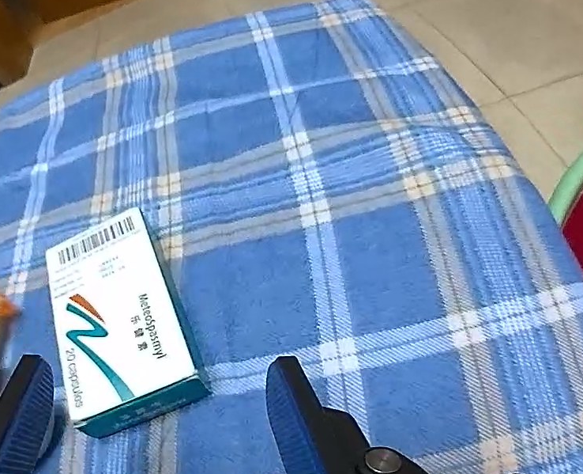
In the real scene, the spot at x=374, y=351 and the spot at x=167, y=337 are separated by 7.3 centimeters, point to point.
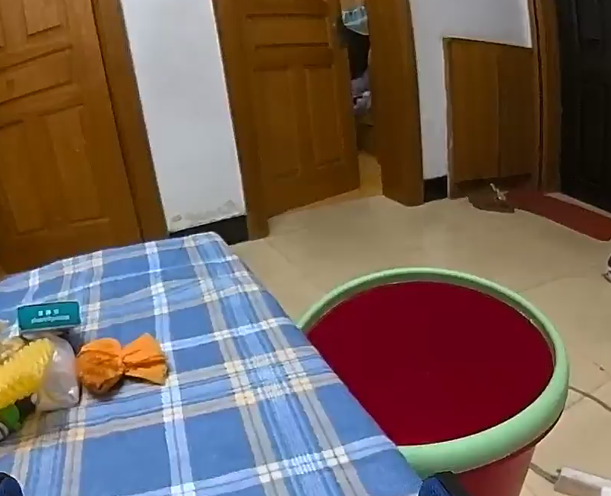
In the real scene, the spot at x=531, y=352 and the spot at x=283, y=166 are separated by 211.8 centimeters, point to point.
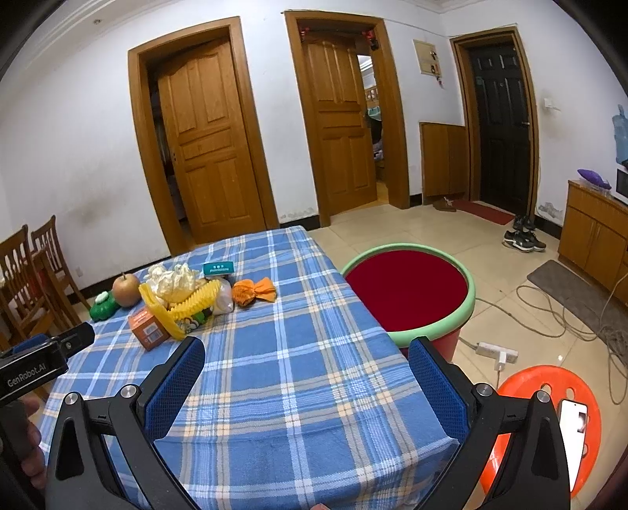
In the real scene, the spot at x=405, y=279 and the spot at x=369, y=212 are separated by 196.9 centimeters, point to point.
